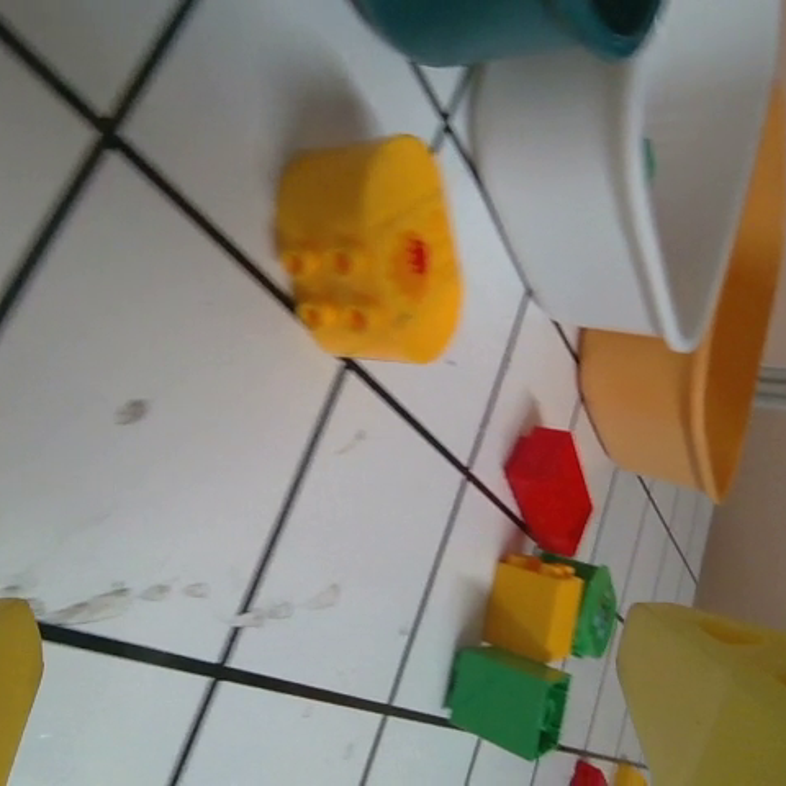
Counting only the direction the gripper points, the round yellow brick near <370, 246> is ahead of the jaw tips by 9 cm.
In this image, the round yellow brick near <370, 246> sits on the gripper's right.
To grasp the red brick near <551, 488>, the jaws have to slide right.
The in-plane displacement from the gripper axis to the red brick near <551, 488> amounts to 10 cm right and 10 cm down.
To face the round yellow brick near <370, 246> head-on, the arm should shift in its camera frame up.
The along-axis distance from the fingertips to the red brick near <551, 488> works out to 18 cm.
